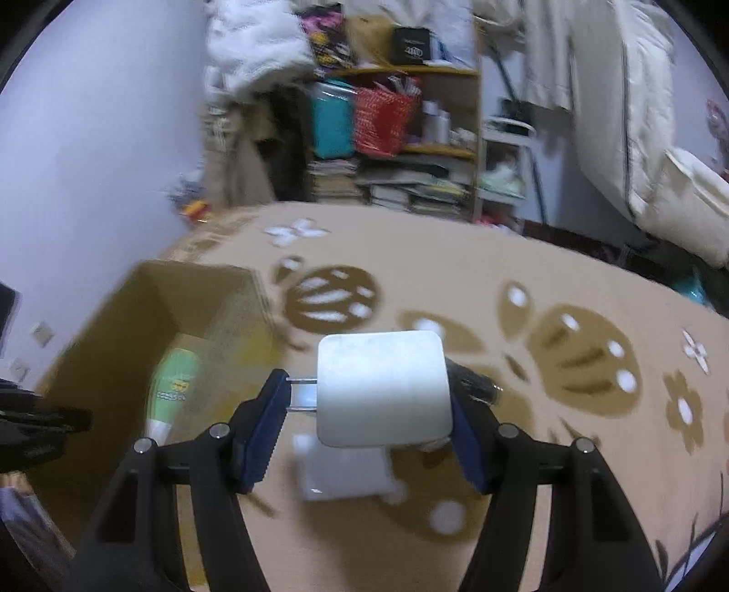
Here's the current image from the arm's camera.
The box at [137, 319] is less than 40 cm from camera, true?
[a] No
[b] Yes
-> b
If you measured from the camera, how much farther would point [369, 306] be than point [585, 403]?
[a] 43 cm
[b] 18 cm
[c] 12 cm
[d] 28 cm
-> c
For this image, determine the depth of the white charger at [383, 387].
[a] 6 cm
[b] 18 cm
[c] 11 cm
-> c
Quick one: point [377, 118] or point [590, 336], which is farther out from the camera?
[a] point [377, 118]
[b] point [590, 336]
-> a
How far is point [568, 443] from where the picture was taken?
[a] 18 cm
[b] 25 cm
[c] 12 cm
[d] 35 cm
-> a
